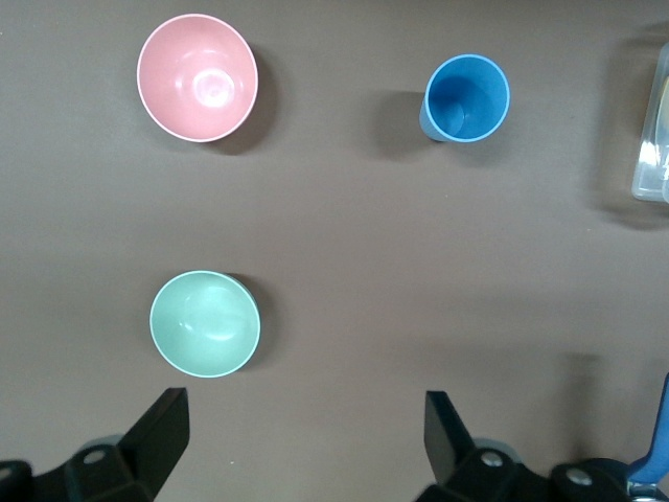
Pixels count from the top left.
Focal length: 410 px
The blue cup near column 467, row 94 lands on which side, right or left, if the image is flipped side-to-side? left
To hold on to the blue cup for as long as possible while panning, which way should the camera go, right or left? right
